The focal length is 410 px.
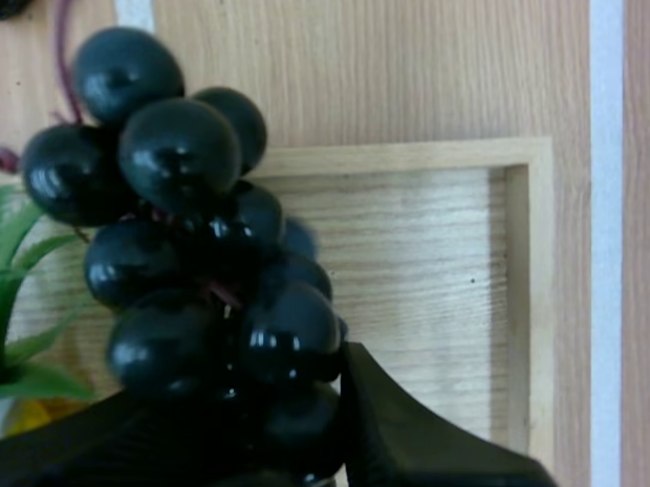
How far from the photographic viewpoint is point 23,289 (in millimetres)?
139

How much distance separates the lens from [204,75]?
0.141 m

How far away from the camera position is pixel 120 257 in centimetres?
8.3

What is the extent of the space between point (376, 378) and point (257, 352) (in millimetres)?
27

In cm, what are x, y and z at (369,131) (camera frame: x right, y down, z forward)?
(1.6, -4.0, 14.5)

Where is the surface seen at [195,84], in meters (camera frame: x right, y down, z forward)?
(-0.045, -0.056, 0.142)

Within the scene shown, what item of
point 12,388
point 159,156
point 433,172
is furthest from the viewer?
point 433,172

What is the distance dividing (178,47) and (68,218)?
85 millimetres

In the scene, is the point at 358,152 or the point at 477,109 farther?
the point at 477,109

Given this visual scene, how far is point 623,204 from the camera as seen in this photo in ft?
0.492

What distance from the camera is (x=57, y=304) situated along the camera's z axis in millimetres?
139

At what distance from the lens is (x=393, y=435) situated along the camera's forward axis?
64mm

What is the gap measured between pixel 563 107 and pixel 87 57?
0.149m

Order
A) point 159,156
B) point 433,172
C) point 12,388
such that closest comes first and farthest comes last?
point 159,156 < point 12,388 < point 433,172

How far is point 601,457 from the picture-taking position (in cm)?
16.0

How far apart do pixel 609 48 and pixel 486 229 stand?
79 mm

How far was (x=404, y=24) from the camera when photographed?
0.142 metres

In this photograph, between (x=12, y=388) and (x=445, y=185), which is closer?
(x=12, y=388)

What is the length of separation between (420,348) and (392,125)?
8.0 cm

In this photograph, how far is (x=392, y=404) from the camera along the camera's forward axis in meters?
0.076

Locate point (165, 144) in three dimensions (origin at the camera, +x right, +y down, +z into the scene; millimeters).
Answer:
(-28, -18, 72)

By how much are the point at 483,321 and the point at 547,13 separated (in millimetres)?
111

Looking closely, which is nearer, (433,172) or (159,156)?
(159,156)
